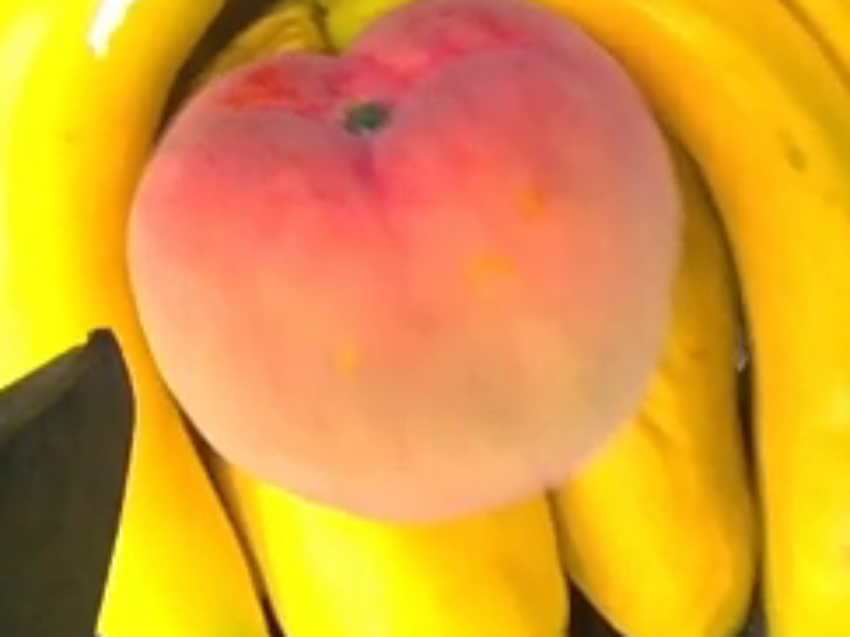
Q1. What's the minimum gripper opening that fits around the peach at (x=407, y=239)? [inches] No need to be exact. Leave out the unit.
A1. 3

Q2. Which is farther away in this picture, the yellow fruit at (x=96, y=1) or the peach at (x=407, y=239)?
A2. yellow fruit

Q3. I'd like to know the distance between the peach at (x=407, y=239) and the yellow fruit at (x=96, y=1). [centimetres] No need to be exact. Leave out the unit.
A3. 7

